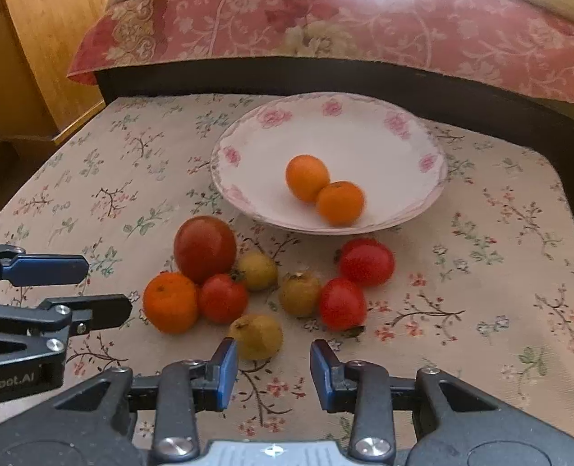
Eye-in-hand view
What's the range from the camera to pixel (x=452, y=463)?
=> Around 1.7 inches
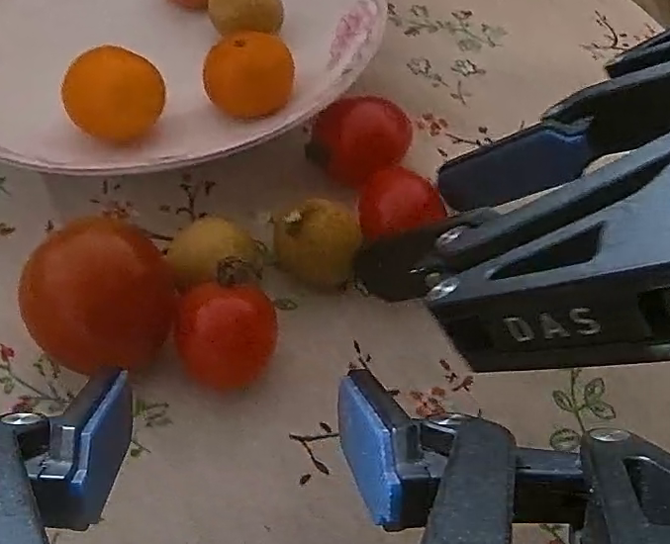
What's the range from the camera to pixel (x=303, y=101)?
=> Around 9.6 inches
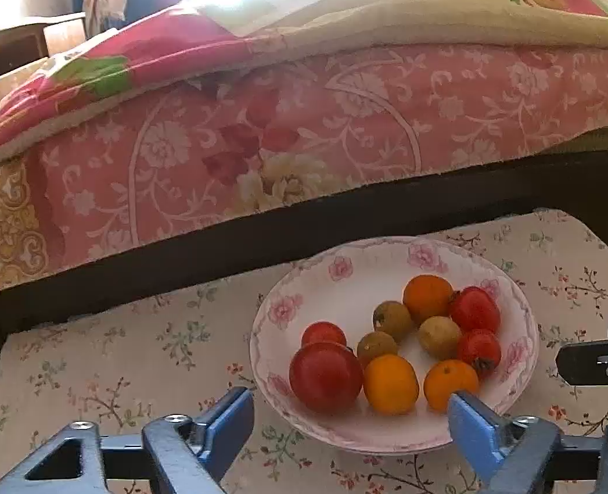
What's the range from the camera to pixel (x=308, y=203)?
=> Around 14.4 inches
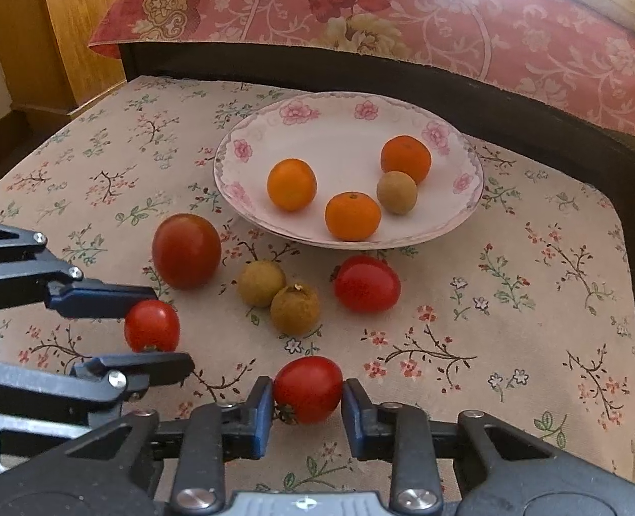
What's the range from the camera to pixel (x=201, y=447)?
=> Around 2.8 inches
